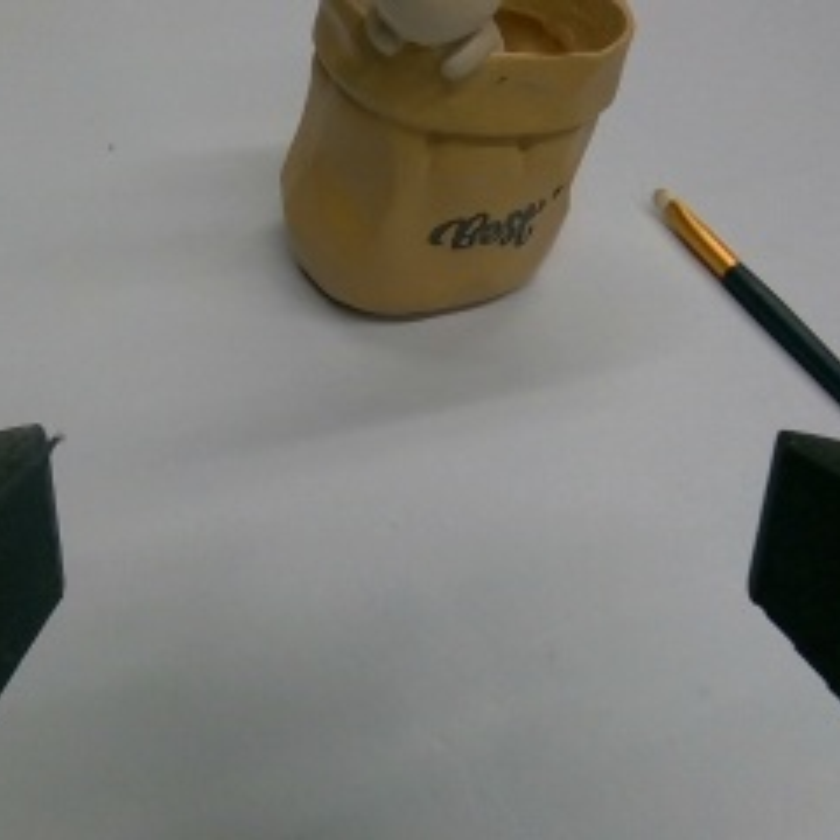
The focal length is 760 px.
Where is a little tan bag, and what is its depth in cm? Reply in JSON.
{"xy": [456, 148], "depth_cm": 17.8}
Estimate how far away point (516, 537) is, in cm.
17.7
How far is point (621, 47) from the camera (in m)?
0.179
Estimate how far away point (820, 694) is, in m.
0.160
